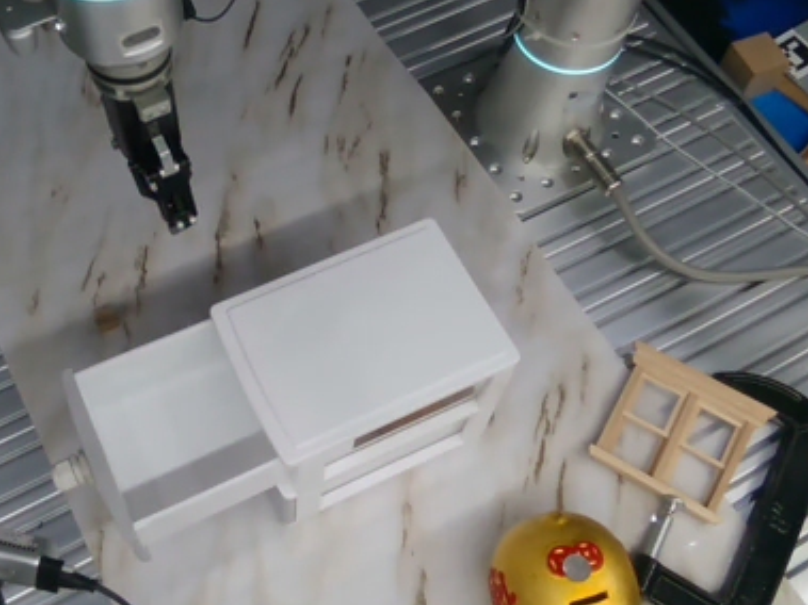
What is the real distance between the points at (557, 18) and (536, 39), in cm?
4.5
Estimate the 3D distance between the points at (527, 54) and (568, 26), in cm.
7.3
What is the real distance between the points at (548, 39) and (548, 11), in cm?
3.5
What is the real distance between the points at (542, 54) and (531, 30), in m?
0.029
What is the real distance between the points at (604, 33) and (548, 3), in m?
0.068
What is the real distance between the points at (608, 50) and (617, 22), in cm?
4.4
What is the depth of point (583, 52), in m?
1.049
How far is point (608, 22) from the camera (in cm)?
101.4
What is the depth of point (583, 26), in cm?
101.7
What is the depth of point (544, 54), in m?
1.068
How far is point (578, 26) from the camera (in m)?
1.018
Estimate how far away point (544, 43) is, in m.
1.057
